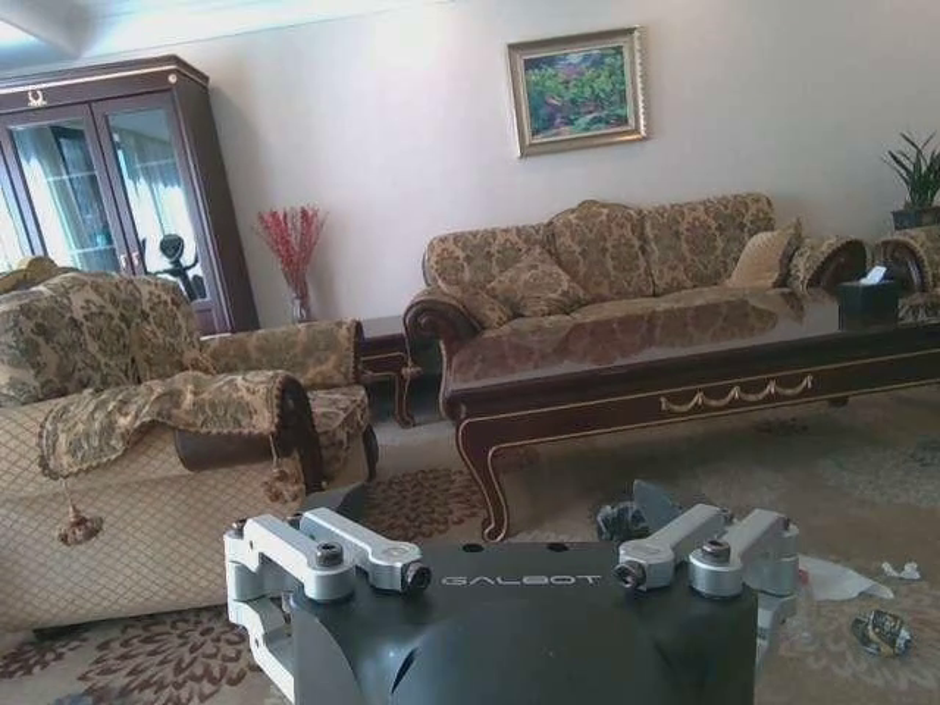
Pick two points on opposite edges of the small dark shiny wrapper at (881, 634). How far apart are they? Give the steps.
Real size ≈ 8.6 cm
Edges: (875, 653), (889, 613)
Size in pixels = sqrt((889 - 875)^2 + (653 - 613)^2) = 42 px
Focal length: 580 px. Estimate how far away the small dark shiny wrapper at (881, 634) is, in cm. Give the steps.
Distance from the camera = focal length * real size / size in pixels = 580 * 8.6 / 42 = 118.8 cm
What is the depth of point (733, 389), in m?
1.711
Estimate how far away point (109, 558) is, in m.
1.531
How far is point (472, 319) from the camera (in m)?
2.901
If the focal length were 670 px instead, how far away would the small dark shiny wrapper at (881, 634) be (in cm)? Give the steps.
Distance from the camera = focal length * real size / size in pixels = 670 * 8.6 / 42 = 137.2 cm
